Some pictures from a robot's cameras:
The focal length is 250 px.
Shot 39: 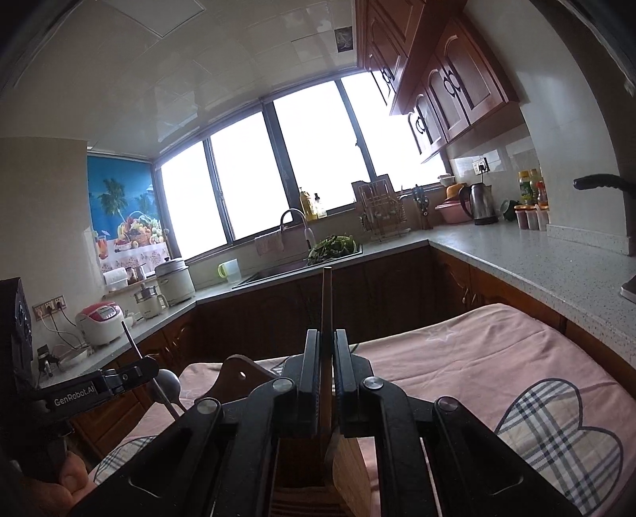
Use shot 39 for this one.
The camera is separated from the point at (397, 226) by 1.52 metres.
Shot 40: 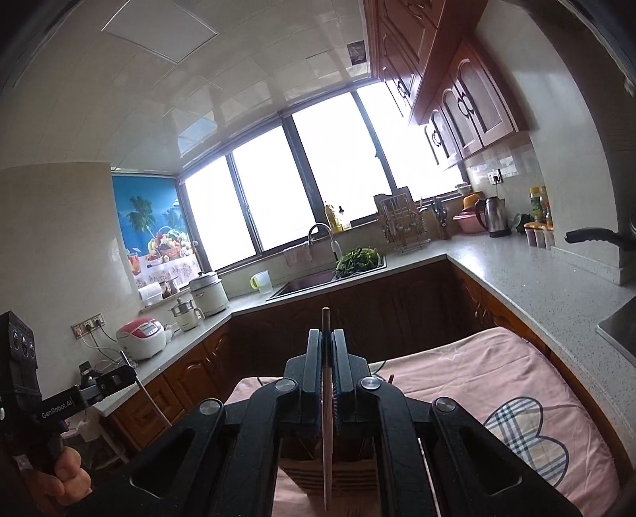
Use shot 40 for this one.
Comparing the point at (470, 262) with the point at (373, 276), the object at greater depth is the point at (373, 276).
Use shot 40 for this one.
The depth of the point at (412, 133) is 1.73 metres.
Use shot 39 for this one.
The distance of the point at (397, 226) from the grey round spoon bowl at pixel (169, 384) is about 1.53 metres.
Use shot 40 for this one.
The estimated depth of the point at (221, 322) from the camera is 1.48 metres.
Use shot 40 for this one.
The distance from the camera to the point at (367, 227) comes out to 1.81 metres.
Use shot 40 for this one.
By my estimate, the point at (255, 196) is 2.18 metres from the camera.
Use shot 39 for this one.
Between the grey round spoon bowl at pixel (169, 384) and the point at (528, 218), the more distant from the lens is the point at (528, 218).
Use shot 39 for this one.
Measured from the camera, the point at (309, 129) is 1.82 metres away.
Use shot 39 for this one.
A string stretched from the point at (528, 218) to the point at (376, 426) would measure 1.02 metres.
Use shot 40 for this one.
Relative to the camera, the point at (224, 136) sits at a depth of 1.95 metres.
